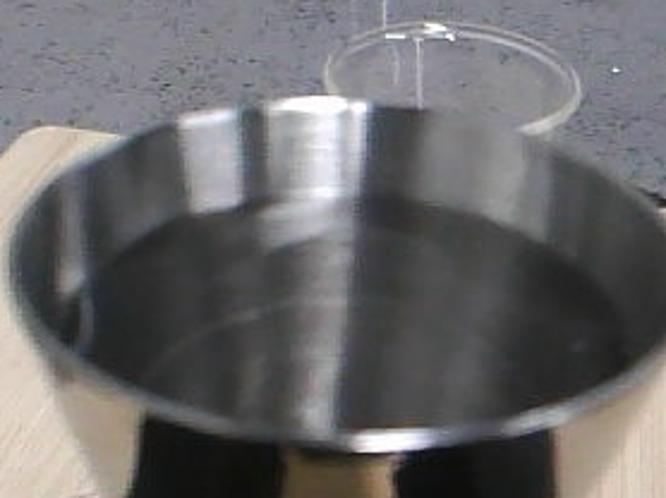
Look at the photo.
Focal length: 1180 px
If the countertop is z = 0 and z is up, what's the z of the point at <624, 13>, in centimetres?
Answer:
0.0 cm
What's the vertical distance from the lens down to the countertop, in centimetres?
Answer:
18.0 cm
